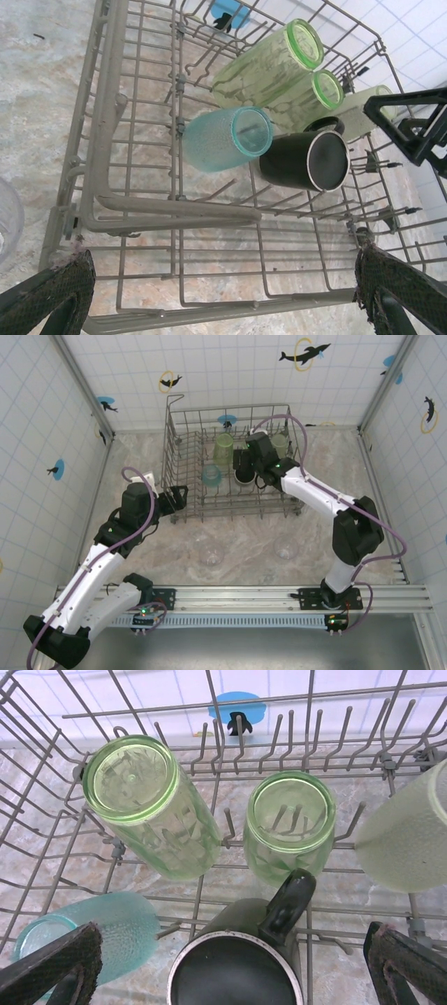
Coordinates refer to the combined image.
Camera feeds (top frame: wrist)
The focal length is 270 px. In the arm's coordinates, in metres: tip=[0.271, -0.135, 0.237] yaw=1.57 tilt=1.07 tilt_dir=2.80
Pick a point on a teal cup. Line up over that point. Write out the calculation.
Teal cup: pixel (227, 138)
Spot straight below the gripper: (106, 298)
Offset right in the image ≈ 0.069 m
Offset up in the image ≈ 0.143 m
Image right, in the arm's axes = (cos(yaw), sin(yaw)) = (cos(1.57), sin(1.57)) = (0.001, 1.000)
Image up, in the arm's axes = (-sin(yaw), cos(yaw)) = (-1.000, 0.001)
Move = offset right × image right + offset up × image up = 0.069 × (0.001, 1.000) + 0.143 × (-1.000, 0.001) = (-0.143, 0.069) m
New position = tip + move = (0.271, -0.135) + (-0.143, 0.069) = (0.128, -0.066) m
Length of the move = √((-0.143)² + 0.069²) = 0.159 m
Already lined up (within 0.02 m)? 0.159 ≥ 0.02, so no
